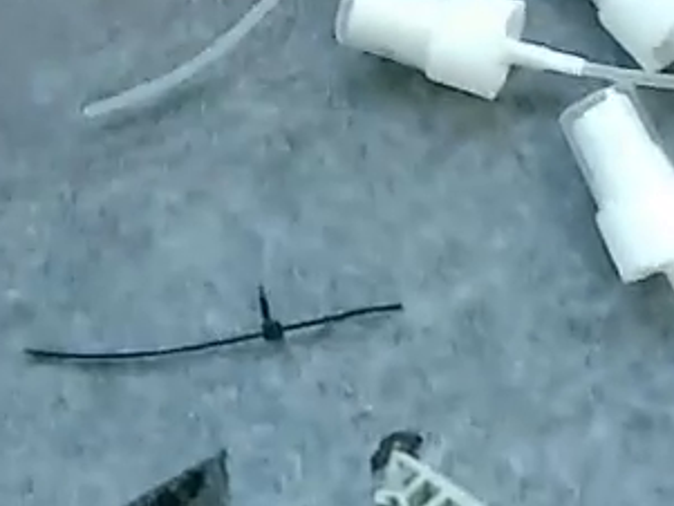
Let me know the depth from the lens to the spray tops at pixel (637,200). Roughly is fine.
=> 22 centimetres.
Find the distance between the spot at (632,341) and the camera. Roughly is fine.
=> 24 centimetres.
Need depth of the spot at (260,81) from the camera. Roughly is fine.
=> 26 centimetres.
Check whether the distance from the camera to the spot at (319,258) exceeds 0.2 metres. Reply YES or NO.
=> YES.
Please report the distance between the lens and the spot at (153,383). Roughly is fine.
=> 27 centimetres.
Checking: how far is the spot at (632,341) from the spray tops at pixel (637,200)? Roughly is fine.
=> 4 centimetres.
